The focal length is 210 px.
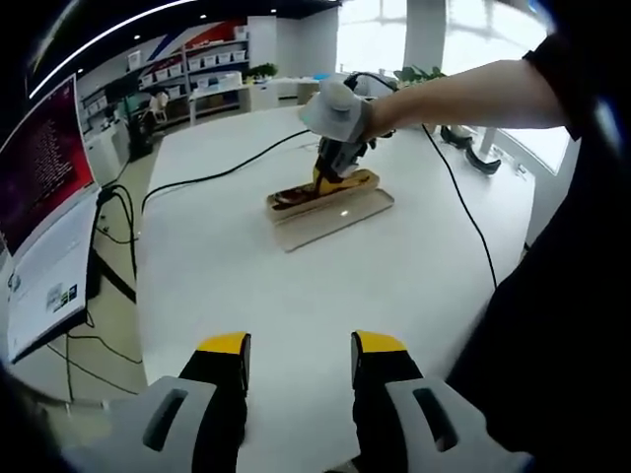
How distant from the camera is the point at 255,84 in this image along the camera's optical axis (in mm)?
2266

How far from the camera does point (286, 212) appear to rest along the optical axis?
1.117 ft

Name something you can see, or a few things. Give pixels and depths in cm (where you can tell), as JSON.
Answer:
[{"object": "black cable", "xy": [466, 211]}, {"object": "cutlery case", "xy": [331, 205], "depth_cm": 37.3}]

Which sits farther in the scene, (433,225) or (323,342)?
(433,225)

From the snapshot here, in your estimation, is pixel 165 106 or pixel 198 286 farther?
pixel 165 106

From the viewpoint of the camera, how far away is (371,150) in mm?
569

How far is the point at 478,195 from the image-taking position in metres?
0.452

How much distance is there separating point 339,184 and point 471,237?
0.301m

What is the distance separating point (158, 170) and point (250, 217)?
0.423 metres

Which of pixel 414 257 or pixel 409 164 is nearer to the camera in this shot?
pixel 414 257

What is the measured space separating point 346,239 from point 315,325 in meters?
0.145

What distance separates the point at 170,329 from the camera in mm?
209

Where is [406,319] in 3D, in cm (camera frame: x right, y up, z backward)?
(12.7, -10.4, -23.1)

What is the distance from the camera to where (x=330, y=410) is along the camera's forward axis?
0.161 metres

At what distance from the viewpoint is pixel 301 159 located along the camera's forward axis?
0.504 metres

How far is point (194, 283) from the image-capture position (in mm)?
260

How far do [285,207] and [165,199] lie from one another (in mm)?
297

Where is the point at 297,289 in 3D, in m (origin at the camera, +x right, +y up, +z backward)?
(-0.013, -0.065, -0.262)
